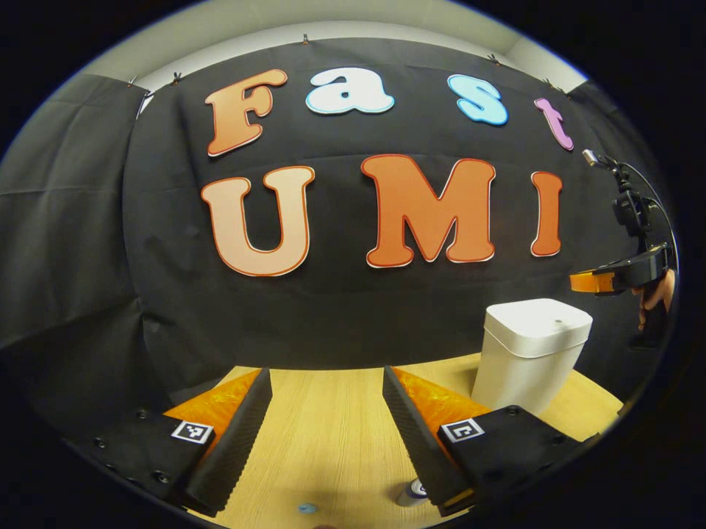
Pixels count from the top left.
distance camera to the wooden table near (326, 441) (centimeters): 31.6
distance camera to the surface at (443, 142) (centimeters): 48.2
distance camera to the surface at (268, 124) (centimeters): 47.2
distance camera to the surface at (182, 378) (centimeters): 49.2
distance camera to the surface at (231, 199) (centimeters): 50.2
